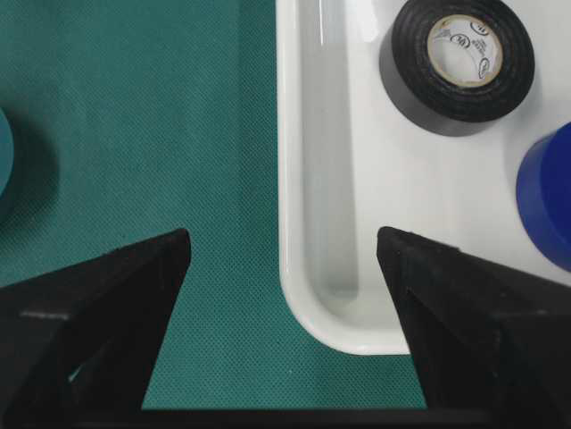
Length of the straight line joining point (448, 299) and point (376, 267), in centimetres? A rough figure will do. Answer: approximately 15 centimetres
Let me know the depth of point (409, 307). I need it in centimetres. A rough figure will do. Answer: approximately 13 centimetres
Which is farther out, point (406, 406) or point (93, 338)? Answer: point (406, 406)
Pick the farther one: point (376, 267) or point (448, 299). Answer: point (376, 267)
